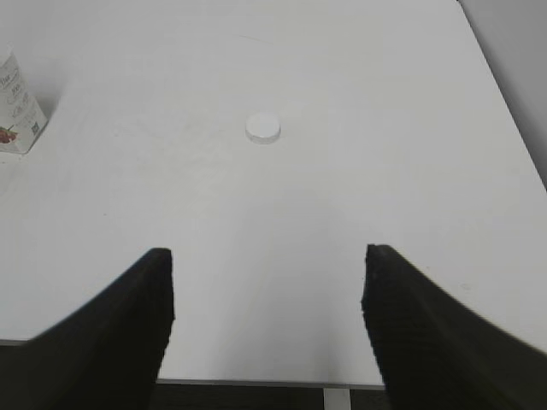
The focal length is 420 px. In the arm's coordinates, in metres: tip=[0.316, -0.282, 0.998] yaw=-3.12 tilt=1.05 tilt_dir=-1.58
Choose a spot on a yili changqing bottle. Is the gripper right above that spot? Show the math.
Yili changqing bottle: pixel (19, 106)
Spot straight below the gripper: (248, 409)
Error right in the picture ≈ -0.226 m
Error up in the picture ≈ 0.258 m
Picture right, in the arm's axes = (cos(yaw), sin(yaw)) = (cos(-3.12), sin(-3.12)) = (-1.000, -0.022)
Picture up, in the arm's axes = (-sin(yaw), cos(yaw)) = (0.022, -1.000)
Move = error right × picture right + error up × picture up = -0.226 × (-1.000, -0.022) + 0.258 × (0.022, -1.000) = (0.232, -0.253) m
New position = tip + move = (0.316, -0.282) + (0.232, -0.253) = (0.548, -0.535) m
Distance to move = √(0.232² + (-0.253)²) = 0.343 m
Lined up (within 0.02 m)? 0.343 ≥ 0.02, so no
